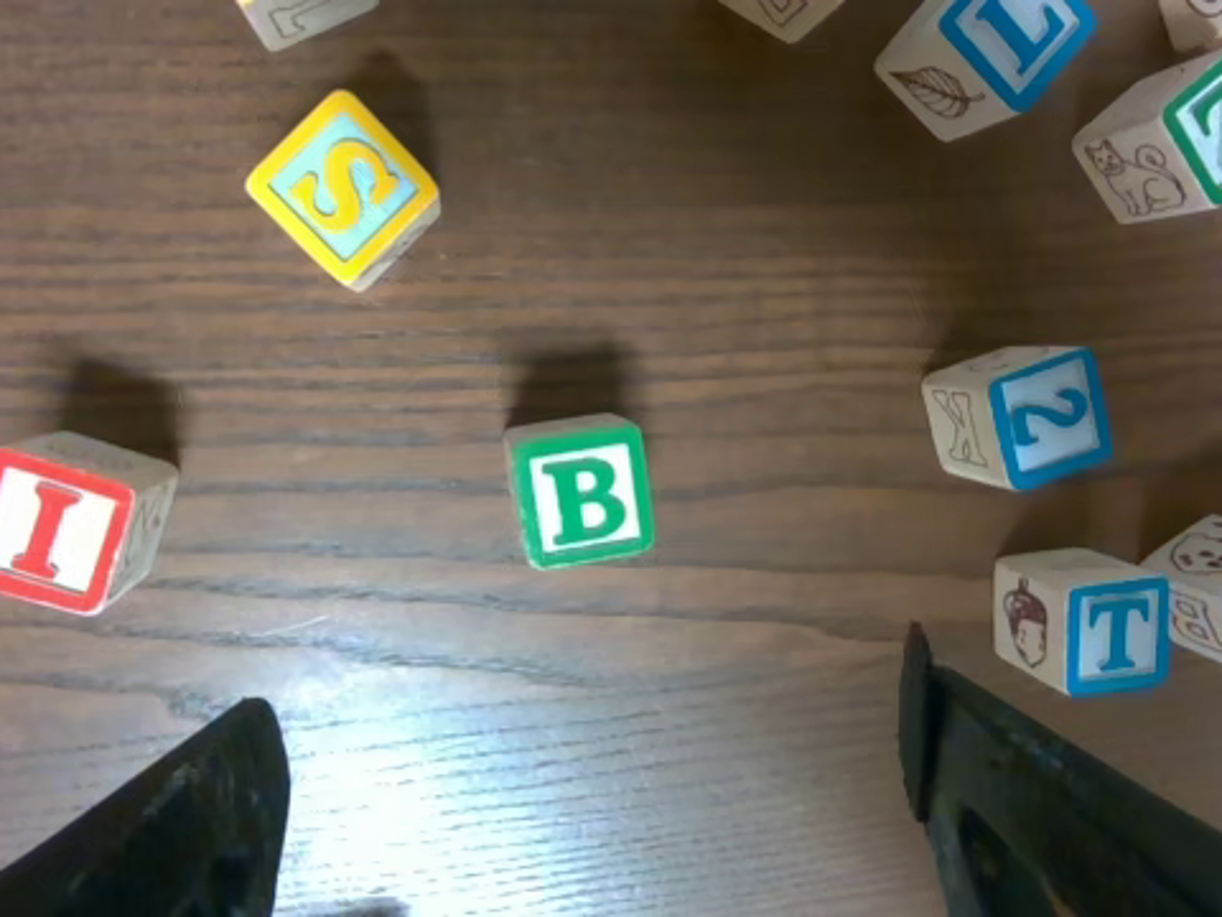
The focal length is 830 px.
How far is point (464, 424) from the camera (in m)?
0.214
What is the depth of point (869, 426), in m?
0.229
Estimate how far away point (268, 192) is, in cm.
17.1
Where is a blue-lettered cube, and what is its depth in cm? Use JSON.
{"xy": [1083, 607], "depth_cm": 21.2}
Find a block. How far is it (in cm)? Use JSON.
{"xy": [342, 187], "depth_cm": 17.3}
